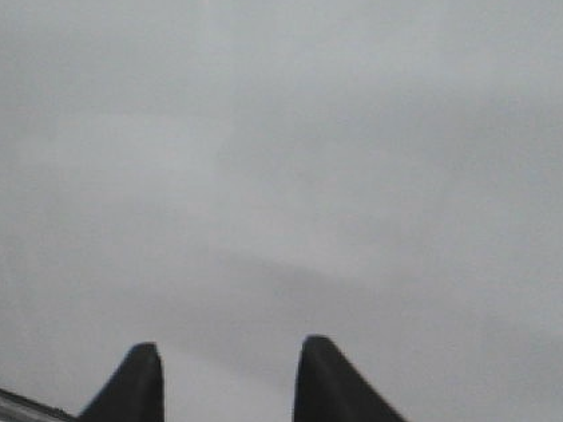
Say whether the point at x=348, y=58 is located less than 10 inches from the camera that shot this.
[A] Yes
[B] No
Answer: [A] Yes
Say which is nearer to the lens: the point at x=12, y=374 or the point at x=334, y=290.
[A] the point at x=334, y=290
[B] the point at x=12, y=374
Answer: [A] the point at x=334, y=290
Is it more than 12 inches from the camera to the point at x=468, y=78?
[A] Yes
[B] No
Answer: [B] No
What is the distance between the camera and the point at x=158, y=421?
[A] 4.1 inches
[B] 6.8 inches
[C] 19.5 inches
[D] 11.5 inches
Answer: [A] 4.1 inches
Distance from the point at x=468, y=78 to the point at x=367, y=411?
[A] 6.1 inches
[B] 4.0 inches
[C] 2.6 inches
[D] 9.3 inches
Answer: [B] 4.0 inches
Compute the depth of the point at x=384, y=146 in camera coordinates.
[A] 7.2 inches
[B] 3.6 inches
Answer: [A] 7.2 inches
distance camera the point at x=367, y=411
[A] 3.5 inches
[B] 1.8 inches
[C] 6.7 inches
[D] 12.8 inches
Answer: [A] 3.5 inches
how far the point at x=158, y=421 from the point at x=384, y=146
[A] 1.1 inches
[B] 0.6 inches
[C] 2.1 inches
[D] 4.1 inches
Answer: [D] 4.1 inches
